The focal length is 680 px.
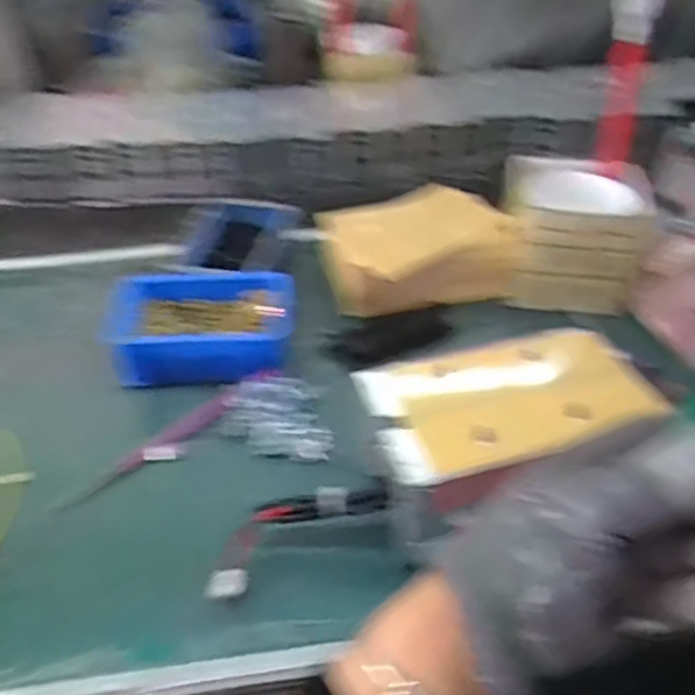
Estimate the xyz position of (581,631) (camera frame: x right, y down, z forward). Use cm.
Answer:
(9.1, 11.1, 26.7)

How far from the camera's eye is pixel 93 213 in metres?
0.823

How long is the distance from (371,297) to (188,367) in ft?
0.628

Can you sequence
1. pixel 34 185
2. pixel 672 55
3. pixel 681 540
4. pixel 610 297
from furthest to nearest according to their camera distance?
pixel 672 55 > pixel 34 185 > pixel 610 297 > pixel 681 540

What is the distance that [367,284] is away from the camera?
648mm

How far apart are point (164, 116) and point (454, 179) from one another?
376 mm

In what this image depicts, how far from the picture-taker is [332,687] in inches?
10.29

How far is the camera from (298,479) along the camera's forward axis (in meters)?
0.502

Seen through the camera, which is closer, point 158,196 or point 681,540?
point 681,540

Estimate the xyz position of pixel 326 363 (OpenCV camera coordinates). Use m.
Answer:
(-0.019, 0.015, 0.610)

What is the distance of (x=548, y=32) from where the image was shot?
1005 mm

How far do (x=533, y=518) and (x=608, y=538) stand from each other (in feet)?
0.089

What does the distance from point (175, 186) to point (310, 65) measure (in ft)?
1.037

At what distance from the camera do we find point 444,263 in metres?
0.630

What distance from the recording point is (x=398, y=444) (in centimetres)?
41.5

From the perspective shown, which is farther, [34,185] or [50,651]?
[34,185]

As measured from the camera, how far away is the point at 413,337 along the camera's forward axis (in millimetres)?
652

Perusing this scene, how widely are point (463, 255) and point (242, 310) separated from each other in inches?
8.36

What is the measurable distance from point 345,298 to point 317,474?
0.716 ft

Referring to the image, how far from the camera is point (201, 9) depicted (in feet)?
3.305

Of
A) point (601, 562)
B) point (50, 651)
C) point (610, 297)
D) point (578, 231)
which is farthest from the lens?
point (610, 297)

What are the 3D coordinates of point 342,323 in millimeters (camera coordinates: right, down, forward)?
(-5, -24, 666)

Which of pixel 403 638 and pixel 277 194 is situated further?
pixel 277 194
